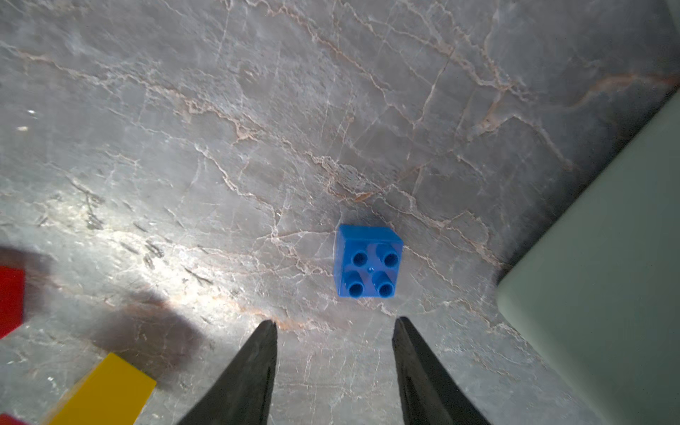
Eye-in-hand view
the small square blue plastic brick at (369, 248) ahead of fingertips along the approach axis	37 millimetres
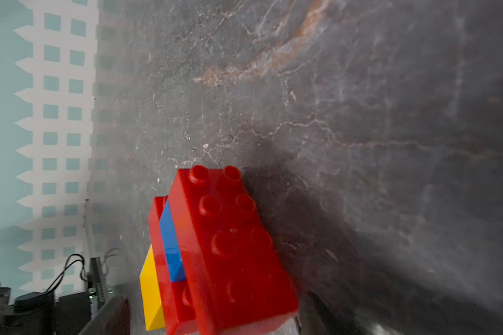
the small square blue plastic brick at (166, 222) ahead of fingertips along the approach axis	41 millimetres
